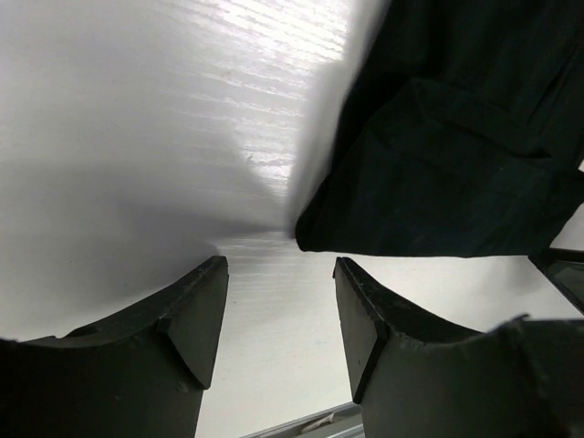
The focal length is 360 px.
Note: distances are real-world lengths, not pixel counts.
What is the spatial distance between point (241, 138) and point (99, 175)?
0.048 meters

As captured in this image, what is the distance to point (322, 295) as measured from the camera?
19.6 cm

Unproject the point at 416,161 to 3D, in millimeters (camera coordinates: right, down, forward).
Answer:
(56, -29, 165)

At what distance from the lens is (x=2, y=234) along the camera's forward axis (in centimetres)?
10.6

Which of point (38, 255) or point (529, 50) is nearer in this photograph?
point (38, 255)

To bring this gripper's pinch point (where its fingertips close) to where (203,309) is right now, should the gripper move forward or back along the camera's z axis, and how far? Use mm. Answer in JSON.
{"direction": "back", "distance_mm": 32}

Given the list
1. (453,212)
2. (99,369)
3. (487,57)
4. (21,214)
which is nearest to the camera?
(99,369)

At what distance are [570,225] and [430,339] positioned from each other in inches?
13.69

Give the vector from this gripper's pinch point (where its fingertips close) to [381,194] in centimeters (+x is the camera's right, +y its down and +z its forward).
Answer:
(4.6, -3.0, 1.3)

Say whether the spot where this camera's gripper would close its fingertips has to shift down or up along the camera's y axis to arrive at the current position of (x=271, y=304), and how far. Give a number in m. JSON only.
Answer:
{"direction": "down", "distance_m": 0.024}

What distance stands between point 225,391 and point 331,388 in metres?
0.091

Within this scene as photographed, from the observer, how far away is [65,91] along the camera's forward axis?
0.097 meters

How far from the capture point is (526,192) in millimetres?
222

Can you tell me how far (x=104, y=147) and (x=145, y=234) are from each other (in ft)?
0.112

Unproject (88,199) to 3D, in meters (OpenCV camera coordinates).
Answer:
(-0.066, -0.008, 0.113)

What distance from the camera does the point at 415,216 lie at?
0.180m

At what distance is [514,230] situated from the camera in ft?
0.789

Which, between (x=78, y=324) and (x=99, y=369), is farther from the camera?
(x=78, y=324)

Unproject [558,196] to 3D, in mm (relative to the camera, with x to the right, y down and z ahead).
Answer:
(191, -20, 255)

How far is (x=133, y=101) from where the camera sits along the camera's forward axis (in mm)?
106

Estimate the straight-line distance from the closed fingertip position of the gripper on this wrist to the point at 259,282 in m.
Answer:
0.024

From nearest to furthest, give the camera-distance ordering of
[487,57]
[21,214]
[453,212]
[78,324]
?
[21,214] < [78,324] < [487,57] < [453,212]

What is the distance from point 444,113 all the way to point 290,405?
0.658 feet

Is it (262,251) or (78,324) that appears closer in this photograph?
(78,324)

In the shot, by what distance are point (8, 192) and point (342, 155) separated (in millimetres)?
118

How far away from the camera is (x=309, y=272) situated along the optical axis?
0.598 ft

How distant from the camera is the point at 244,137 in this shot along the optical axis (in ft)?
0.424
